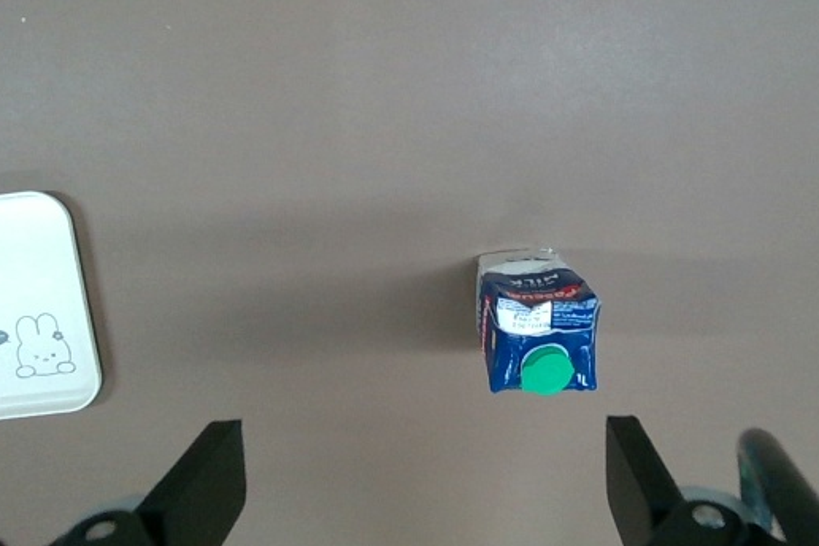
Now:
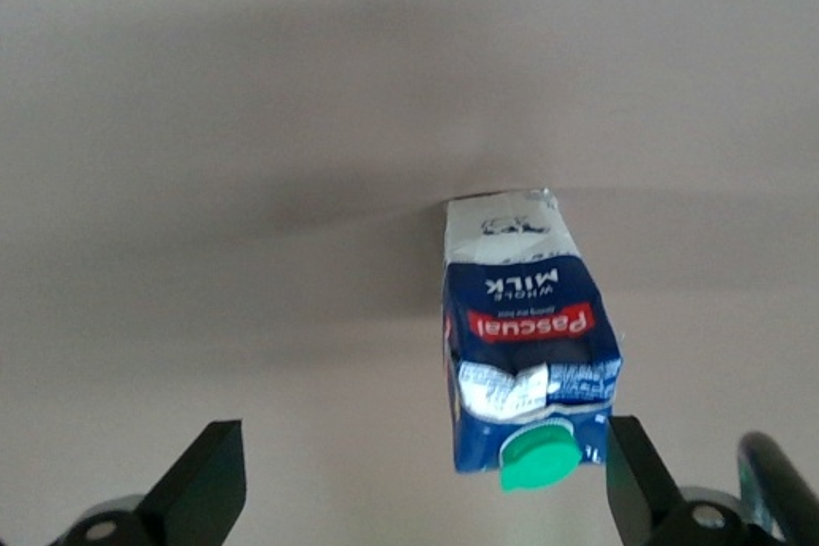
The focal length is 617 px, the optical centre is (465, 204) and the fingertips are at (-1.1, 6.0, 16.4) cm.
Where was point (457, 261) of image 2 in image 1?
[489, 272]
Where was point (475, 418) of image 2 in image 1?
[506, 333]
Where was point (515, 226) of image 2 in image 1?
[529, 258]
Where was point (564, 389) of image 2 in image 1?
[561, 317]
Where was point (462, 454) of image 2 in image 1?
[495, 375]
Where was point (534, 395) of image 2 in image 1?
[543, 320]
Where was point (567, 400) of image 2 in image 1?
[564, 326]
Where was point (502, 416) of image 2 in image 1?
[523, 332]
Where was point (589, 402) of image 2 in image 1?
[577, 327]
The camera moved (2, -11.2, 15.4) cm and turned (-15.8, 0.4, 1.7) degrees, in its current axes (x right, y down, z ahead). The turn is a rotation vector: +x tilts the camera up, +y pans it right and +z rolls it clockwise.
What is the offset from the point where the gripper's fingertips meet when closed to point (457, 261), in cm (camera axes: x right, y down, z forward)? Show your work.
Match in image 1: (489, 272)
Lens distortion: small
Corrected for the turn = (489, 272) rotated by (15.8, -0.4, -1.7) degrees = (484, 100)
Shift in y = 100 − 261 = -161 px
Pixels from centre = 100 − 204 = -104 px
Depth = (focal length × move down − pixels from centre × move ahead) ÷ shift = (617 × (-11.2) − (-104) × 15.4) ÷ (-161) = (-6910.4 − (-1601.6)) ÷ (-161) = -5308.8 ÷ (-161) = 33.0 cm
Right of the camera = (x − centre x) × depth ÷ focal length = (457 − 465) × 33.0 ÷ 617 = -0.4 cm
Down from the camera = (y − centre y) × depth ÷ focal length = (261 − 204) × 33.0 ÷ 617 = 3.0 cm
From the fingertips = (right, down, depth) − fingertips = (-0.4, 3.0, 33.0) − (-1.1, 6.0, 16.4) = (0.7, -3.0, 16.6) cm
Between the fingers? no
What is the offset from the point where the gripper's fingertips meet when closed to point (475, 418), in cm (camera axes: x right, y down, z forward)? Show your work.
Match in image 1: (506, 333)
Lens distortion: small
Corrected for the turn = (506, 333) rotated by (15.8, -0.4, -1.7) degrees = (502, 160)
Shift in y = 160 − 418 = -258 px
Pixels from centre = 160 − 204 = -44 px
Depth = (focal length × move down − pixels from centre × move ahead) ÷ shift = (617 × (-11.2) − (-44) × 15.4) ÷ (-258) = (-6910.4 − (-677.6)) ÷ (-258) = -6232.8 ÷ (-258) = 24.2 cm
Right of the camera = (x − centre x) × depth ÷ focal length = (475 − 465) × 24.2 ÷ 617 = 0.4 cm
Down from the camera = (y − centre y) × depth ÷ focal length = (418 − 204) × 24.2 ÷ 617 = 8.4 cm
From the fingertips = (right, down, depth) − fingertips = (0.4, 8.4, 24.2) − (-1.1, 6.0, 16.4) = (1.5, 2.4, 7.8) cm
Between the fingers? no
